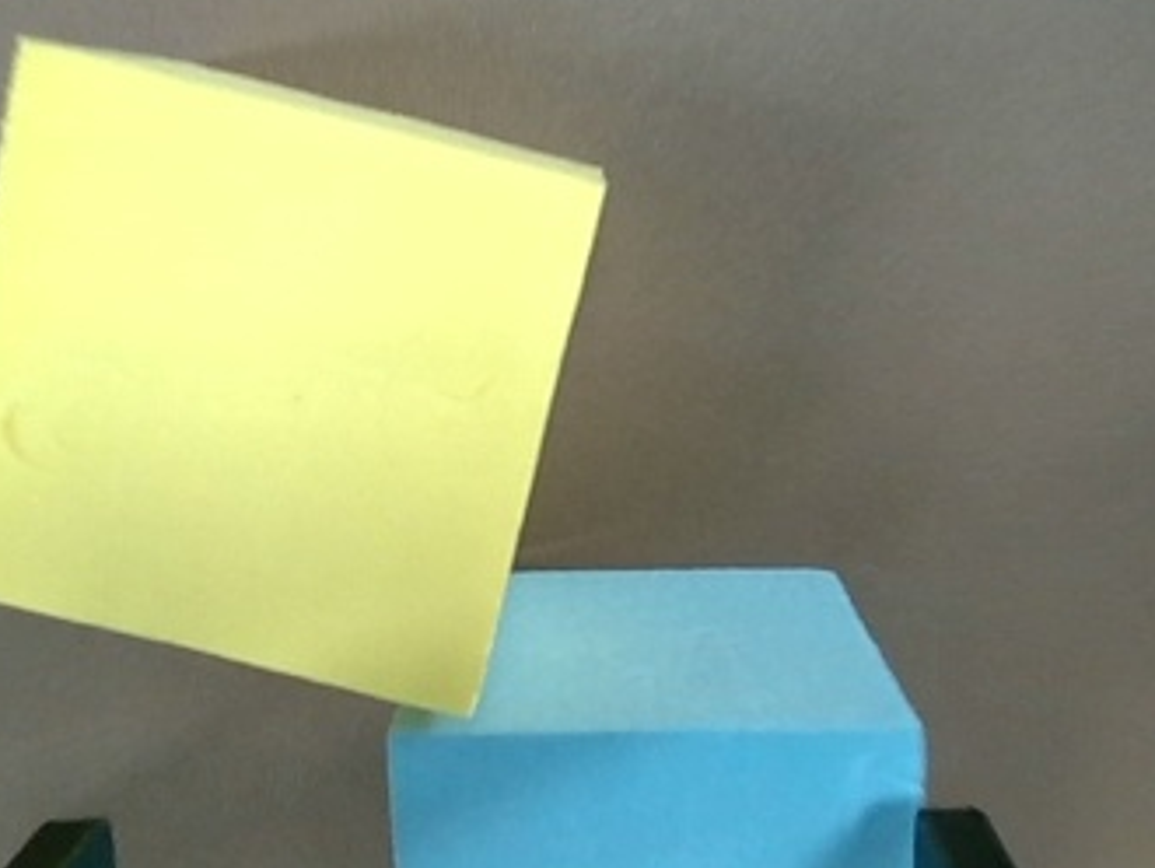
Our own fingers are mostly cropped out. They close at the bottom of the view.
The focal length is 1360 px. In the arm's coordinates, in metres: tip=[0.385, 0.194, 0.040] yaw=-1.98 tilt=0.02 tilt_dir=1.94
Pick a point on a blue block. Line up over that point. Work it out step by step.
Blue block: pixel (656, 845)
Where the gripper would land: (517, 838)
Error right in the image: about 0.017 m
Error up in the image: about 0.007 m
Image right, in the arm's axes = (cos(yaw), sin(yaw)) = (cos(-1.98), sin(-1.98)) = (-0.398, -0.917)
Image up, in the arm's axes = (-sin(yaw), cos(yaw)) = (0.917, -0.398)
Move = error right * image right + error up * image up = 0.017 * (-0.398, -0.917) + 0.007 * (0.917, -0.398) = (0.000, -0.018) m
Target = tip + move = (0.385, 0.194) + (0.000, -0.018) = (0.385, 0.176) m
Length of the move = sqrt(0.000^2 + (-0.018)^2) = 0.018 m
Lined up to begin with (within 0.02 m)? 0.018 < 0.02, so yes
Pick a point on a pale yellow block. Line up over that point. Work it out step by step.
Pale yellow block: pixel (267, 313)
Where the gripper would land: (517, 838)
Error right in the image: about -0.023 m
Error up in the image: about 0.066 m
Image right, in the arm's axes = (cos(yaw), sin(yaw)) = (cos(-1.98), sin(-1.98)) = (-0.398, -0.917)
Image up, in the arm's axes = (-sin(yaw), cos(yaw)) = (0.917, -0.398)
Move = error right * image right + error up * image up = -0.023 * (-0.398, -0.917) + 0.066 * (0.917, -0.398) = (0.070, -0.005) m
Target = tip + move = (0.385, 0.194) + (0.070, -0.005) = (0.455, 0.189) m
Length of the move = sqrt(0.070^2 + (-0.005)^2) = 0.070 m
Lined up to begin with (within 0.02 m)? 0.070 >= 0.02, so no
